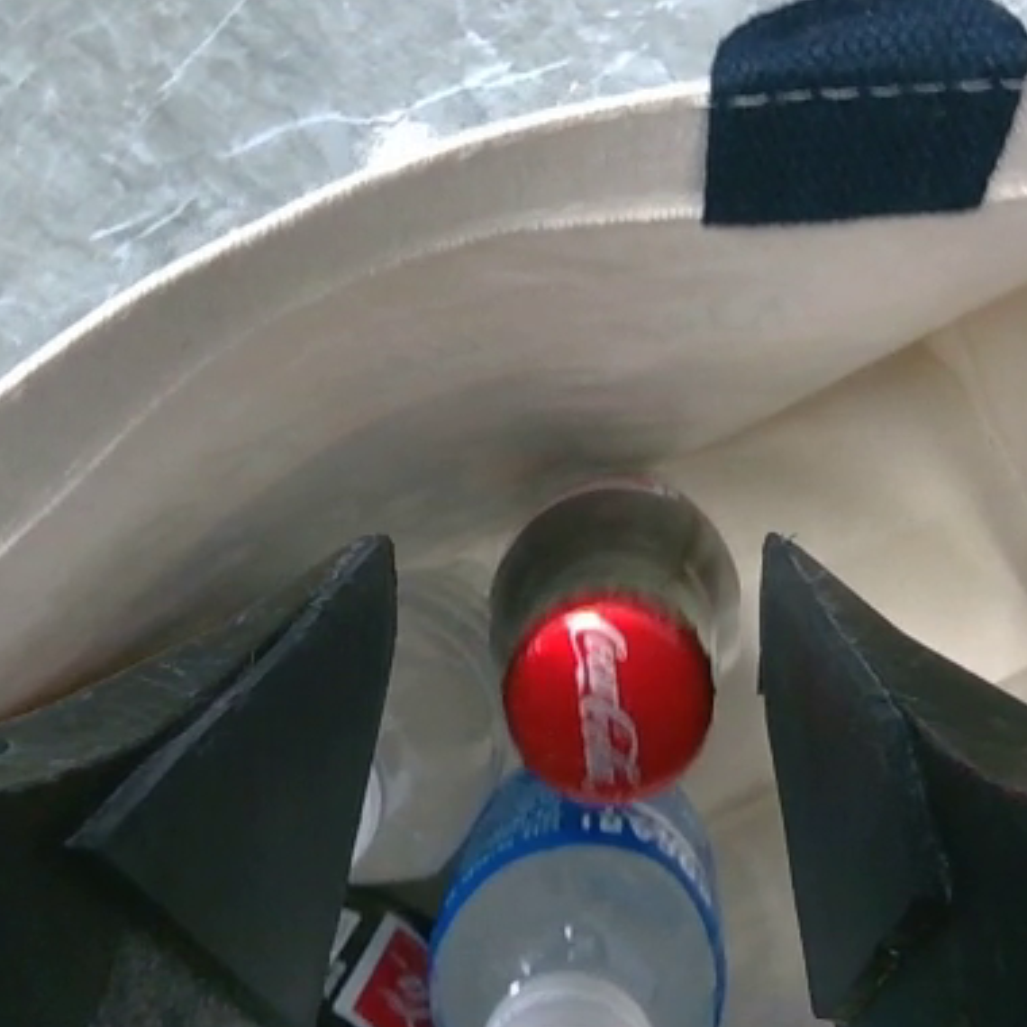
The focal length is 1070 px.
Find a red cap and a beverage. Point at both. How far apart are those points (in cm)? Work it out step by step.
Red cap: at (609, 679), depth: about 13.2 cm
Beverage: at (579, 968), depth: about 19.6 cm
Offset across the image: about 6.9 cm
Depth offset = 19.6 - 13.2 = 6.4 cm
Total distance = sqrt(offset across the image^2 + depth offset^2) = sqrt(6.9^2 + 6.4^2) = 9.4 cm
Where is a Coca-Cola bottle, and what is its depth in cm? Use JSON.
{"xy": [617, 585], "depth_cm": 14.2}
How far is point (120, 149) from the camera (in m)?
0.389
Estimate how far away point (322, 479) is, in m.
0.236
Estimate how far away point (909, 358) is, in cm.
36.6
